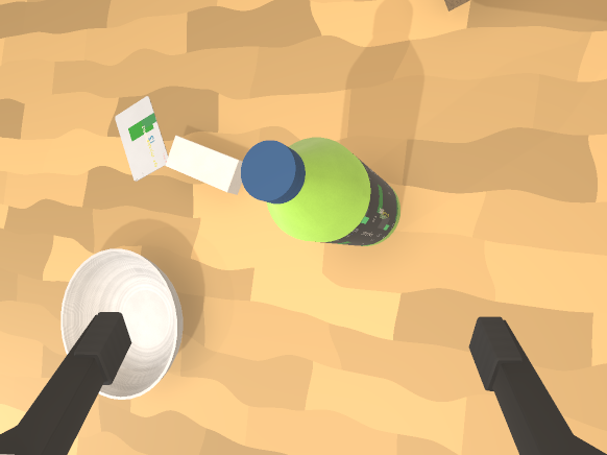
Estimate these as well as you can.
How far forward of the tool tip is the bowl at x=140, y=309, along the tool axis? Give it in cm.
28.1 cm

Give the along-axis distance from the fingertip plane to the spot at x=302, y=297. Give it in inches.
9.5 in

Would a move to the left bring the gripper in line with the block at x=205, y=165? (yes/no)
yes

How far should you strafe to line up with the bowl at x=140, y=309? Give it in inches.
7.7 in left

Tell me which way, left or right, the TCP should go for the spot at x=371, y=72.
right

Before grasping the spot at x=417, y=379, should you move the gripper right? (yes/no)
yes

